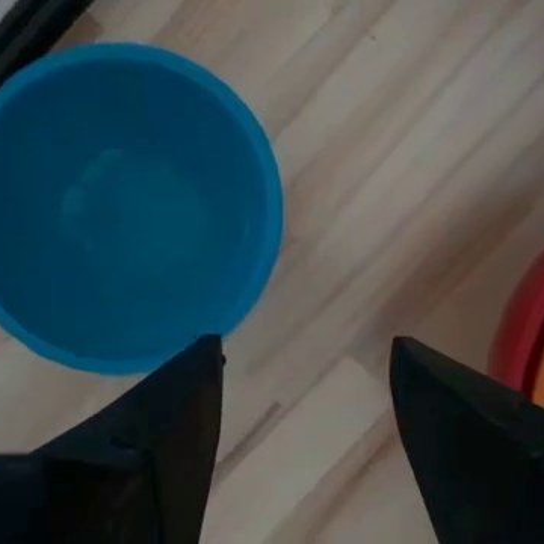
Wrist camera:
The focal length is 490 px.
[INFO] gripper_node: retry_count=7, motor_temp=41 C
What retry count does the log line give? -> The log line gives a retry count of 7.
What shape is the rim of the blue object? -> The rim of the blue object is round.
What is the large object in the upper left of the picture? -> A blue bowl
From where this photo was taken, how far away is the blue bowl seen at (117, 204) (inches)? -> ~10.7 in.
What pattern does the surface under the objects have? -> Light and brown wood grain streaks
